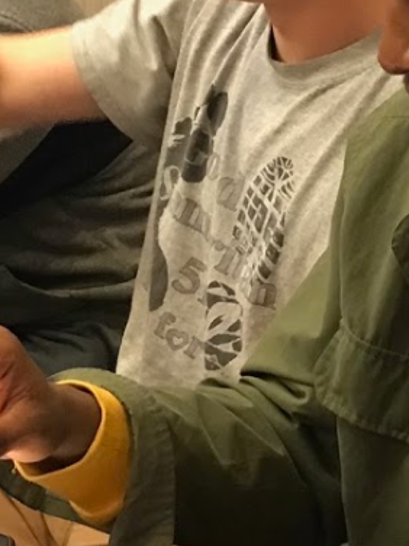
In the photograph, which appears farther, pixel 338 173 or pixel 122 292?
pixel 122 292

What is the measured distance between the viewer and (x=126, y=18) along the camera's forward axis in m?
1.69

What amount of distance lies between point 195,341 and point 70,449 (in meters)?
0.49

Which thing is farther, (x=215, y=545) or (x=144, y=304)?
(x=144, y=304)

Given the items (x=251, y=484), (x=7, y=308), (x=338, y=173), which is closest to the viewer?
(x=251, y=484)

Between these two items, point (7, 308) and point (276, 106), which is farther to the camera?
point (7, 308)

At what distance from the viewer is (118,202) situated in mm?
2047

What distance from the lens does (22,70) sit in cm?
176

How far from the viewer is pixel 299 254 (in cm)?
143

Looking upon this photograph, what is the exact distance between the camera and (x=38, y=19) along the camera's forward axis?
6.76 feet

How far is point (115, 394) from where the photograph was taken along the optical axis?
112 centimetres

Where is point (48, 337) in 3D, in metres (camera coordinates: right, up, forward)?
(-0.21, -0.09, 1.95)

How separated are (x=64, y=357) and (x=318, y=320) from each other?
734 millimetres

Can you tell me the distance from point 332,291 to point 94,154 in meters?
0.87

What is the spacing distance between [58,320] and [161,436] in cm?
87

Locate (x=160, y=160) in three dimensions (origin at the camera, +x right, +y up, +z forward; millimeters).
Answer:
(-51, 129, 1653)

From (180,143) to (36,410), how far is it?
0.61 m

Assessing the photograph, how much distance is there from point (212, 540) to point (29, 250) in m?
0.92

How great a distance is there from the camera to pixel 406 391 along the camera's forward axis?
112 cm

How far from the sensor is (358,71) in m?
1.46

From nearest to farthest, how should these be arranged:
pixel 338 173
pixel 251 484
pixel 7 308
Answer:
pixel 251 484 → pixel 338 173 → pixel 7 308

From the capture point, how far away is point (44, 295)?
196 cm

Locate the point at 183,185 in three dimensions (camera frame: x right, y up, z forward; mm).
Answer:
(-23, 97, 1594)
